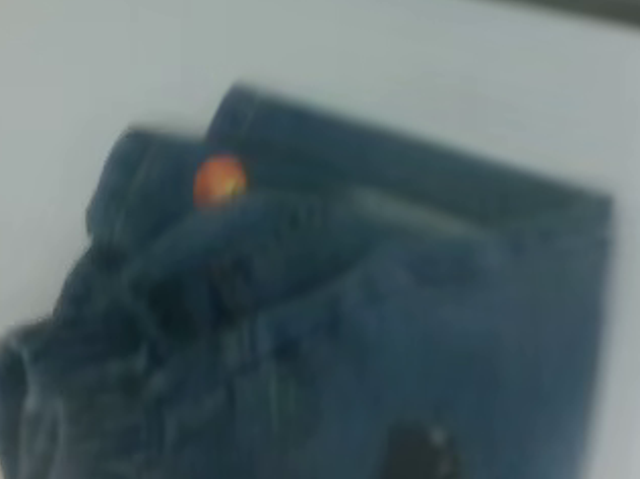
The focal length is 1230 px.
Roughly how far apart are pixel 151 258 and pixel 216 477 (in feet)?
0.368

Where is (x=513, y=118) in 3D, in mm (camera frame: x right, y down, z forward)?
(95, -60, 606)

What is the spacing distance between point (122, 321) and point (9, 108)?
191 mm

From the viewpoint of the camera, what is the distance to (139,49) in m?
0.684

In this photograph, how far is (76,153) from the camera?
67.6cm

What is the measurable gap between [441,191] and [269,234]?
0.281 feet

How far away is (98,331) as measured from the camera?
563 millimetres

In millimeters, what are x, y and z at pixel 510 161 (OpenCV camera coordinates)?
(93, -38, 600)

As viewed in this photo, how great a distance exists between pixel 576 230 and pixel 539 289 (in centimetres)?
3.6

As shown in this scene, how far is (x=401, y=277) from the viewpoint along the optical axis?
20.73 inches

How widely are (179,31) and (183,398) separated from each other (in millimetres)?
222

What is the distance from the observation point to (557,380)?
0.526 m

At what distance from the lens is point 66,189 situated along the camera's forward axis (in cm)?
67.2

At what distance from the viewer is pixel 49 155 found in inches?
26.83

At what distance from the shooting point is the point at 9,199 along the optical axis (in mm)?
681

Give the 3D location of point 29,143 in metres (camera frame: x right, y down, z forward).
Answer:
(-0.162, -0.054, 0.688)

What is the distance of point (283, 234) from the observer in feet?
1.889

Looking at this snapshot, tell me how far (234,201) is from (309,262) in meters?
0.060
